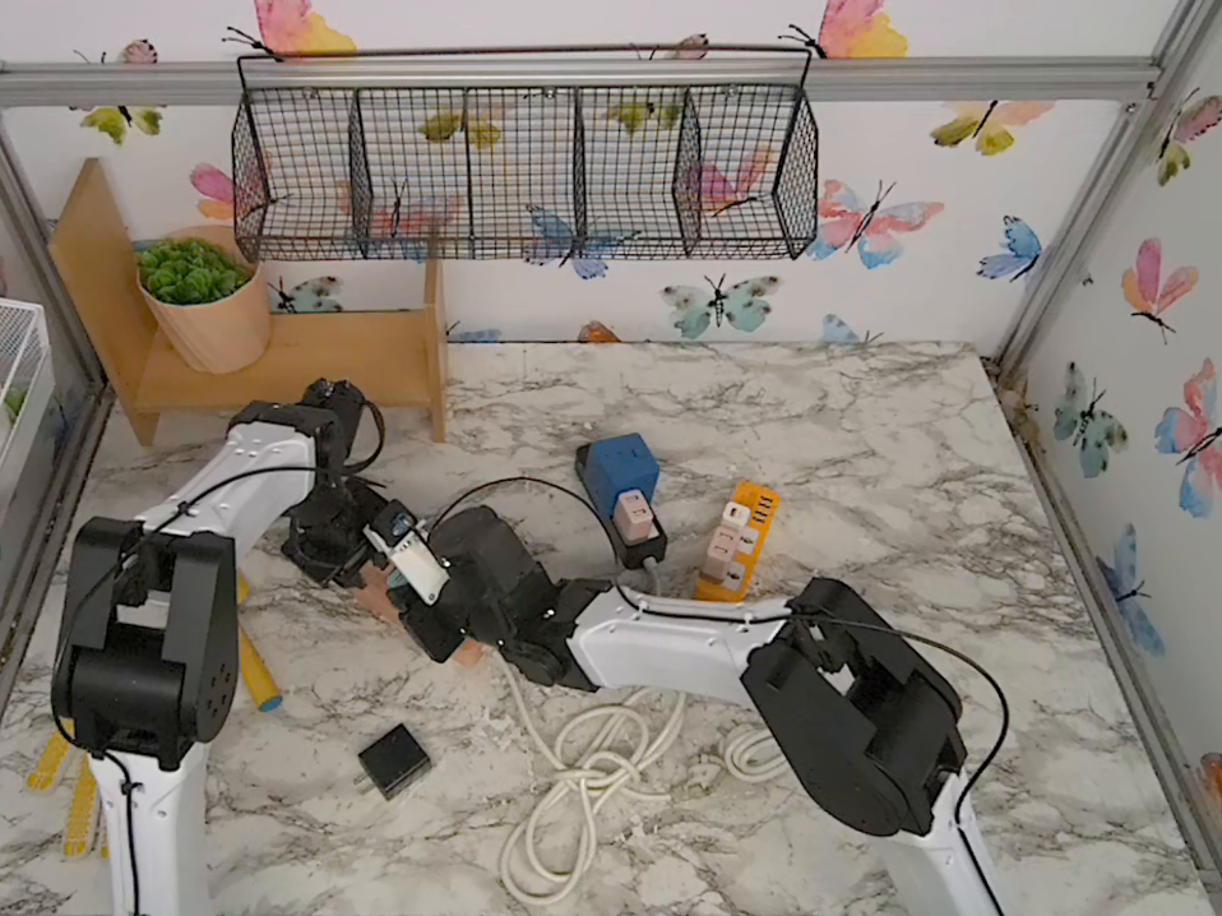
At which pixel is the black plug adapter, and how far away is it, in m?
(392, 759), 0.884 m
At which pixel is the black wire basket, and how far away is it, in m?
(714, 152), 1.001 m
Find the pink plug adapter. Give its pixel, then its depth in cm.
(634, 521), 99.0 cm
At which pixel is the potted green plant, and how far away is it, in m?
(204, 290), 1.031 m
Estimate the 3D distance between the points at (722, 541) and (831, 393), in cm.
34.1
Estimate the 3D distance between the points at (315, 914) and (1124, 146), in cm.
108.9
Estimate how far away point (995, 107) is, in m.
1.008
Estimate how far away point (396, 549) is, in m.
0.840
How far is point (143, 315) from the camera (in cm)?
106.1
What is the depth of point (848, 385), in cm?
120.6
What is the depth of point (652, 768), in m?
0.882
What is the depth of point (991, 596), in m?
1.022
